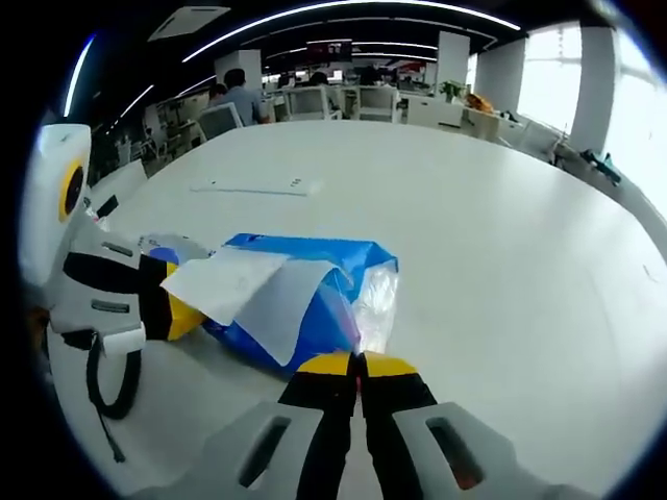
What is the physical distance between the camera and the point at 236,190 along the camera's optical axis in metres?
0.345

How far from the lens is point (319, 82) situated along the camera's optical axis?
1699mm

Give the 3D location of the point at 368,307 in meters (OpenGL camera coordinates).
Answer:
(0.012, -0.031, -0.128)

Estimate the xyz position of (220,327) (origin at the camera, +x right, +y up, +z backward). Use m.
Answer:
(-0.087, -0.049, -0.126)

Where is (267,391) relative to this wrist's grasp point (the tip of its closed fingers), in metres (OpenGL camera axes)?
(-0.070, -0.043, -0.003)

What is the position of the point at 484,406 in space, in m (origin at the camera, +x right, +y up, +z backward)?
(0.101, -0.113, -0.112)

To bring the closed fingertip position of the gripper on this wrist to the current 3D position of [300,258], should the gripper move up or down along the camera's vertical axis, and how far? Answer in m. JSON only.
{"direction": "up", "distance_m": 0.053}

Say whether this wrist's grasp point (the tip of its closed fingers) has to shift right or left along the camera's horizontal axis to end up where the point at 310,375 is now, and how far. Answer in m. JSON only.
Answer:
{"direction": "left", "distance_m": 0.027}

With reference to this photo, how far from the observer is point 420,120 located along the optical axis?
7.953ft

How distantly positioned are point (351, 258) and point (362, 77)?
104.76 inches

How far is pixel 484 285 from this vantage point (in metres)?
0.192

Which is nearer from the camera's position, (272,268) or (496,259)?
(272,268)

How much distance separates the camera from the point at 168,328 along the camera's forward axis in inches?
3.71

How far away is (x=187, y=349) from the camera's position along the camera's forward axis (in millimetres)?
146

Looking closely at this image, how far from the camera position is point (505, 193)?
33.7cm

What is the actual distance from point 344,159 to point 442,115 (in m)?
2.826

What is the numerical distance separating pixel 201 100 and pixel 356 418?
19.473 ft

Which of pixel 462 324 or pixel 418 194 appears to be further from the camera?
pixel 418 194

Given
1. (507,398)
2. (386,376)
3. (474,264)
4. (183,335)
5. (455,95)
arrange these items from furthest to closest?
(455,95), (474,264), (183,335), (507,398), (386,376)

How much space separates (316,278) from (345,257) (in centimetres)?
2.5

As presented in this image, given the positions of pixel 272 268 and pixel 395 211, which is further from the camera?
pixel 395 211

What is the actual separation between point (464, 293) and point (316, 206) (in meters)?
0.210

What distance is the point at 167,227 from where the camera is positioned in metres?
0.279

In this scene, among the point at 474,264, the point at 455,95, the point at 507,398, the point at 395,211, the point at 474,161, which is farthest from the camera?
the point at 455,95

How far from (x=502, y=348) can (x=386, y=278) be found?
0.411 feet

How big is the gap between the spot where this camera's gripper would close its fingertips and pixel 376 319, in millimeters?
18

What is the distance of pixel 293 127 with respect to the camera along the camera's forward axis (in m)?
0.695
